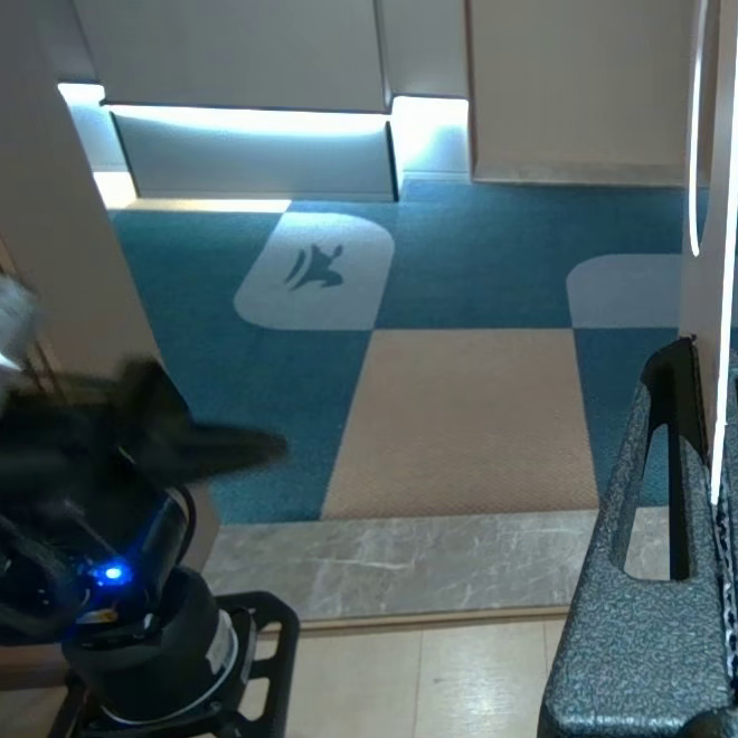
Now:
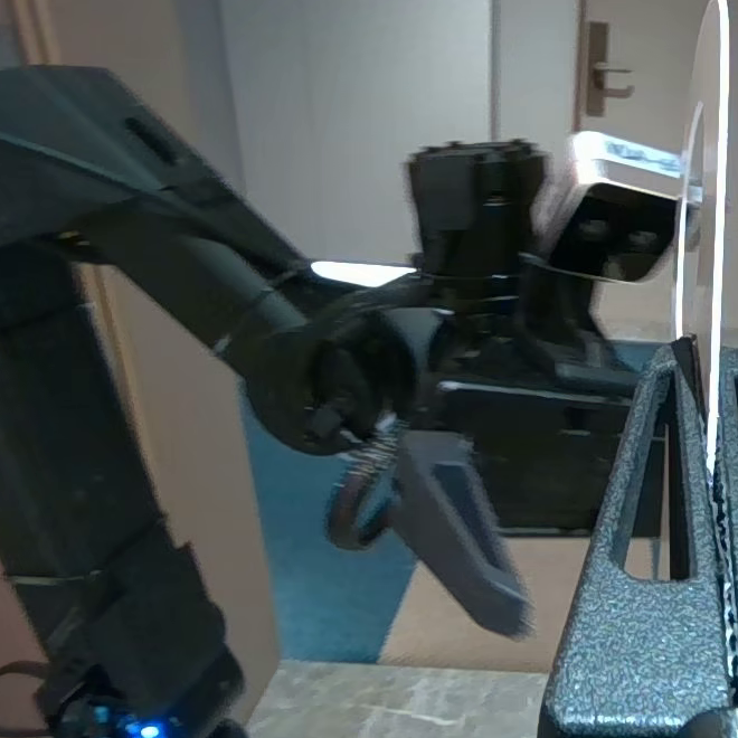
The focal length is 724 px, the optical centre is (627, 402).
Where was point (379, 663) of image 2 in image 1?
[322, 519]
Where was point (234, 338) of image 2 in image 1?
moved
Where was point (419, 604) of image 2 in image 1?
[354, 460]
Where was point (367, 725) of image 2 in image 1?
[318, 577]
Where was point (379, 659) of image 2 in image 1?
[321, 515]
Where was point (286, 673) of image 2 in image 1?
[228, 537]
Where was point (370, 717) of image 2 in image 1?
[321, 569]
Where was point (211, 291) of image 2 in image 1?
moved
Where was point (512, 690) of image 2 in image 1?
[458, 532]
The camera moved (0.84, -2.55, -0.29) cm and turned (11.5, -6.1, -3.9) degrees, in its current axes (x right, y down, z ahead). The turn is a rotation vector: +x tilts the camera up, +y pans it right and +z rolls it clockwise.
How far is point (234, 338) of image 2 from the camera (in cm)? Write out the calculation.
Match in image 1: it moved, so can't triangulate
Estimated depth ≈ 27.4 cm
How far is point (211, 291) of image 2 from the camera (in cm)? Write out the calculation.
Match in image 1: it moved, so can't triangulate
Estimated depth ≈ 27.3 cm
